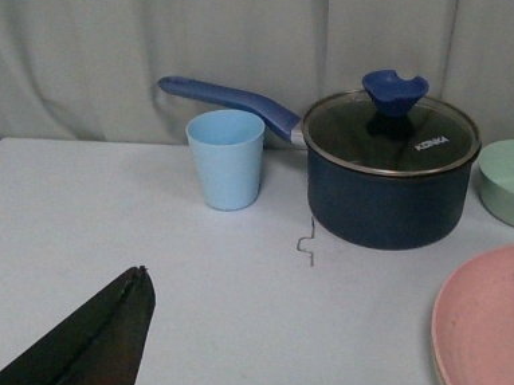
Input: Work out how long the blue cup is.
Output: around 102 mm
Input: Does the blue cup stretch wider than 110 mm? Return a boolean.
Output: false
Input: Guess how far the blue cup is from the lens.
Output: around 517 mm
